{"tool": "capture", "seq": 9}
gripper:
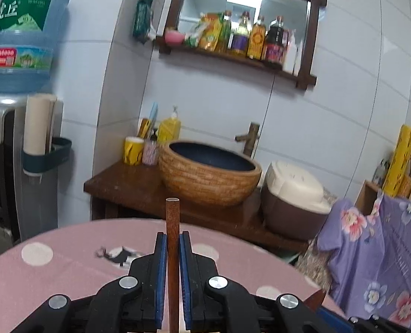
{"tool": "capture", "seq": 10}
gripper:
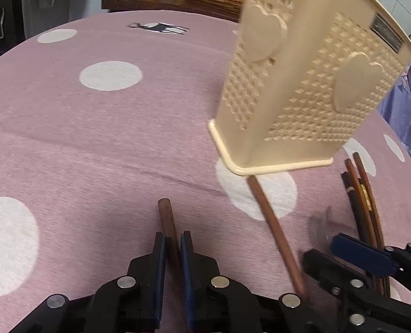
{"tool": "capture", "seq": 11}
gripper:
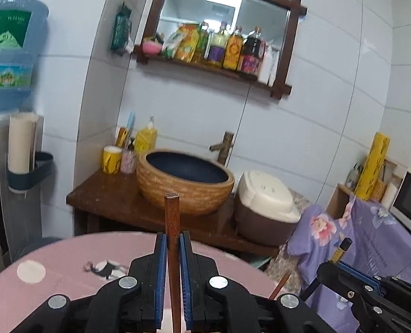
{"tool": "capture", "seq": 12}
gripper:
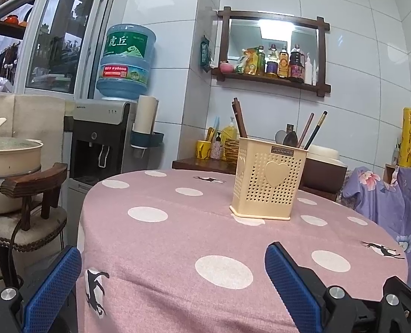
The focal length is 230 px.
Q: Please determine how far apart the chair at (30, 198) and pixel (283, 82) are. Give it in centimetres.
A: About 138.1 cm apart.
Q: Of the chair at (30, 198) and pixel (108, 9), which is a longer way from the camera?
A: I'd go with pixel (108, 9).
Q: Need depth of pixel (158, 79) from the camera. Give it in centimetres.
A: Pixel (158, 79) sits about 115.2 cm away.
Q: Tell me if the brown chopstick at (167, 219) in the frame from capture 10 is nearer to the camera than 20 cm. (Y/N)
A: Y
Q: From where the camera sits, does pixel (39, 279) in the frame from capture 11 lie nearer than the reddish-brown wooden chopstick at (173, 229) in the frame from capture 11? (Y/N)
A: N
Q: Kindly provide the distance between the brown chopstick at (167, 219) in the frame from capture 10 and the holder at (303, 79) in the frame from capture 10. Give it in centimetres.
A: I'd say 11.4 cm.
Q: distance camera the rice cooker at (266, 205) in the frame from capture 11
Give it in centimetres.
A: I'd estimate 69.3 cm.
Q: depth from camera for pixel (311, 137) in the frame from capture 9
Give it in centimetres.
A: About 105.5 cm from the camera.
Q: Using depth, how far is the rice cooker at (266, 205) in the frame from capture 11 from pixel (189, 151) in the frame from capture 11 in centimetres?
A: About 55.5 cm, straight-line.
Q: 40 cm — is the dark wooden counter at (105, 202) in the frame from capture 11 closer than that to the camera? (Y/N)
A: N
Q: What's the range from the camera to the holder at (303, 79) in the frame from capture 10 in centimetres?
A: About 11.2 cm.
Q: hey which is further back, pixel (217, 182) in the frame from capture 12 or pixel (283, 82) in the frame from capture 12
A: Pixel (283, 82) in the frame from capture 12 is farther.
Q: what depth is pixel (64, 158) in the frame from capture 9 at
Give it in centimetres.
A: Roughly 63.9 cm.
